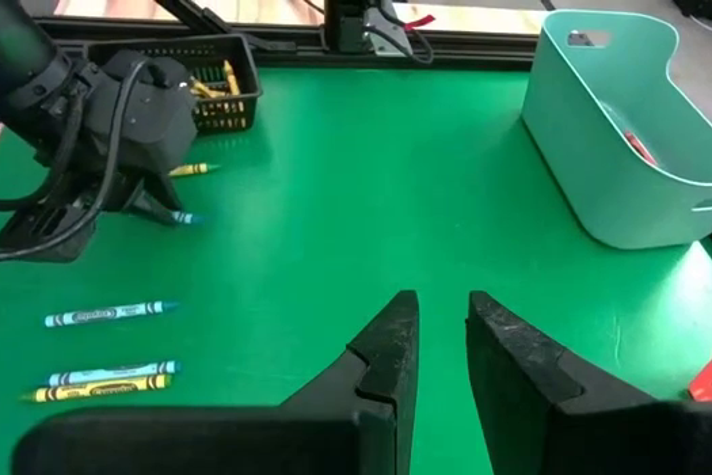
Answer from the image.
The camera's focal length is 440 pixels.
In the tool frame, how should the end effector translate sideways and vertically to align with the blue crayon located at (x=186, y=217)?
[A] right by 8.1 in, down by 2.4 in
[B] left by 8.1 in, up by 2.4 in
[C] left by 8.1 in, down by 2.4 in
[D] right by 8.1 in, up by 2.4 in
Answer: [C] left by 8.1 in, down by 2.4 in
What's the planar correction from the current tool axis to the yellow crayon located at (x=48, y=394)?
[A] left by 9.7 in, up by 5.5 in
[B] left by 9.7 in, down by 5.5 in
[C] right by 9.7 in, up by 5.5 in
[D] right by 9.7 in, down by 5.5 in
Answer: [B] left by 9.7 in, down by 5.5 in
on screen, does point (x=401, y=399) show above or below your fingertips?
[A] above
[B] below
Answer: [B] below
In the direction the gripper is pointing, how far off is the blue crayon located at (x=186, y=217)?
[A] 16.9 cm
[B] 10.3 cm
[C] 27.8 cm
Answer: [C] 27.8 cm
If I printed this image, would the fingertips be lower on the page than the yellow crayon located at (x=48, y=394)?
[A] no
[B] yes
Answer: [A] no
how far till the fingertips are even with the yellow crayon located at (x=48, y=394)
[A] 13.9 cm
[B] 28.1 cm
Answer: [A] 13.9 cm
